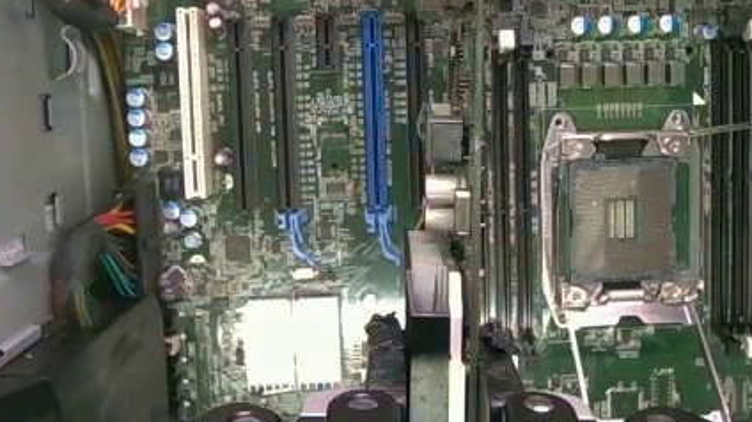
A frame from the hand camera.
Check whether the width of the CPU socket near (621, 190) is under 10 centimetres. yes
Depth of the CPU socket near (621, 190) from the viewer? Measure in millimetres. I'd estimate 330 millimetres.
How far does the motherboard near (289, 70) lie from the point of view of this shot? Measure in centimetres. It's 32.4 centimetres away.
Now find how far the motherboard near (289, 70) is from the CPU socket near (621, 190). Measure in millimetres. Somewhere around 166 millimetres.
